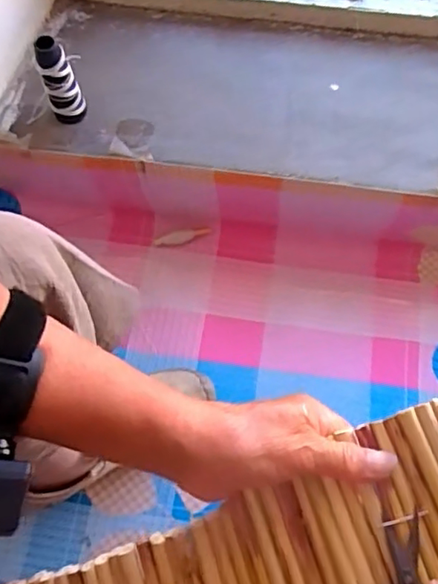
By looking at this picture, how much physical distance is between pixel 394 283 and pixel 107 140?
1.329 ft

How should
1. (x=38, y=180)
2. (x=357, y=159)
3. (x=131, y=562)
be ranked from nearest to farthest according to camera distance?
(x=131, y=562)
(x=357, y=159)
(x=38, y=180)

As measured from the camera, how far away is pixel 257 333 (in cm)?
73.5

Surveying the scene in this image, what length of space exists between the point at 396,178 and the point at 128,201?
13.33 inches

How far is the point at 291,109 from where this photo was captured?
655mm

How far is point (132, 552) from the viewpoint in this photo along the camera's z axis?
36.4 centimetres

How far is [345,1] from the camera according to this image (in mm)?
649

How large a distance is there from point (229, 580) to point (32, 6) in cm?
66.1

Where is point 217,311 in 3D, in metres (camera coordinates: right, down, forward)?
(0.000, 0.022, 0.740)

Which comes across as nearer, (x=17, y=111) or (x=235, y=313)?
(x=17, y=111)

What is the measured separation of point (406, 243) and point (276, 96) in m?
0.257

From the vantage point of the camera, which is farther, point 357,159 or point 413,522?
point 357,159

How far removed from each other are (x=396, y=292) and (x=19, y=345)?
0.557 meters

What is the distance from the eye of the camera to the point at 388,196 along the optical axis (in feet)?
2.023

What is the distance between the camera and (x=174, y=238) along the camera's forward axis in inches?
30.14

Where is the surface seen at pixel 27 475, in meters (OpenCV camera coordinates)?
(-0.091, 0.086, 0.290)

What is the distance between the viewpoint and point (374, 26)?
0.660 m

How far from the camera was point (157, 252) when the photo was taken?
770mm

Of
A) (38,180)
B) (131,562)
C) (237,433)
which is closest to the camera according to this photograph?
(237,433)

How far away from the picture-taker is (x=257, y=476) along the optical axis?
1.030 ft

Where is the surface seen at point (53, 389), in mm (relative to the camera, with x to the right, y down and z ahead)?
(-80, 46, 290)

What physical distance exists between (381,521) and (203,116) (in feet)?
1.631

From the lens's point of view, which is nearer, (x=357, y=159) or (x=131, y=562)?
(x=131, y=562)
